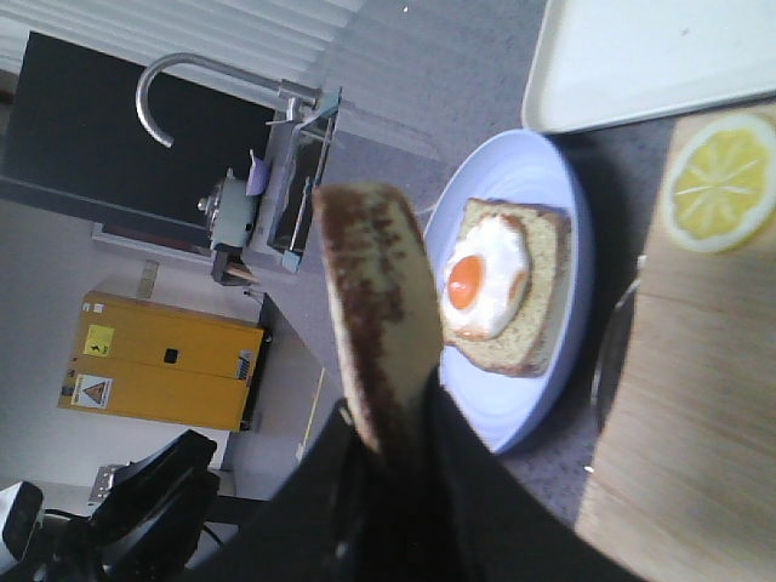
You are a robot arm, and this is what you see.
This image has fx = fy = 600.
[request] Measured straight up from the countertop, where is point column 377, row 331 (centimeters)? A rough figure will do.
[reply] 18cm.
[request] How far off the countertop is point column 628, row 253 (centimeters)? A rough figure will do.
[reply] 0cm.
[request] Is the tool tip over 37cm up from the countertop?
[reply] Nope.
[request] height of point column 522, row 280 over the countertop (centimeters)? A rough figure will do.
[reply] 3cm.
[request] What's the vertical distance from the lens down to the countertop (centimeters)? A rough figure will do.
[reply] 22cm.
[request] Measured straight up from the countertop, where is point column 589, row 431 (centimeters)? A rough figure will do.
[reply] 0cm.
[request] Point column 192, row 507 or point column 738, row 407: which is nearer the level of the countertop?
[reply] Point column 738, row 407.
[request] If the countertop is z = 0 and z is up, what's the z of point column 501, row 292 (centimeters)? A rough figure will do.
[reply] 4cm.
